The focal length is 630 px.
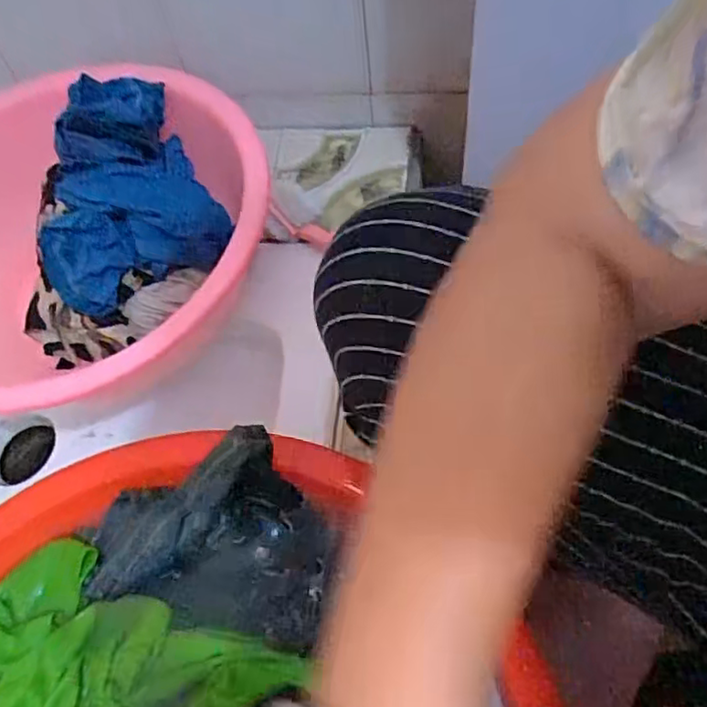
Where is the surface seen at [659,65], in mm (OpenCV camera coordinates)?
(87, -81, 178)

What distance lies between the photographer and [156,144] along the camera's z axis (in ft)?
1.976

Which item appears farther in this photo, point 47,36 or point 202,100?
point 47,36

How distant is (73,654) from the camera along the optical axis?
0.381m

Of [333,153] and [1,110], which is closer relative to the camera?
[1,110]

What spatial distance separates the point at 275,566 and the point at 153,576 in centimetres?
7.7

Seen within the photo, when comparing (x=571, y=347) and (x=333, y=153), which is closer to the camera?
(x=571, y=347)

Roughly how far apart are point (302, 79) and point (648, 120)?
57.6 cm

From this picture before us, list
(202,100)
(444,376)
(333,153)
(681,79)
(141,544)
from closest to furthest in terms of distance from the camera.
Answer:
(681,79), (444,376), (141,544), (202,100), (333,153)

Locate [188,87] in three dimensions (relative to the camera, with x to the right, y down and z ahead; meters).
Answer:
(-0.155, -0.251, 0.594)

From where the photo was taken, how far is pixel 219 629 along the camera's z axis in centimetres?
39.3

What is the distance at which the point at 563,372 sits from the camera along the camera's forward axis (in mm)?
211

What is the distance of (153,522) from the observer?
0.401m

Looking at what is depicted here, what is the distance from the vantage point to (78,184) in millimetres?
534

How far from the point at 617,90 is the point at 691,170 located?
41mm

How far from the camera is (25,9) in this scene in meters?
0.651

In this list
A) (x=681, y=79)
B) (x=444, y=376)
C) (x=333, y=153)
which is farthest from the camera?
(x=333, y=153)

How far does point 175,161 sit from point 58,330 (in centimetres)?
19.6

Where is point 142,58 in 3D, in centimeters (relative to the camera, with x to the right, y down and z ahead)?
(-23.1, -32.3, 69.1)

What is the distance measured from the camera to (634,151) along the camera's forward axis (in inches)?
7.17

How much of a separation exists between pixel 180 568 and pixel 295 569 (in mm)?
73

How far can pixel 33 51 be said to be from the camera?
704 mm

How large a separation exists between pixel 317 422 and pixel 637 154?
1.681 feet
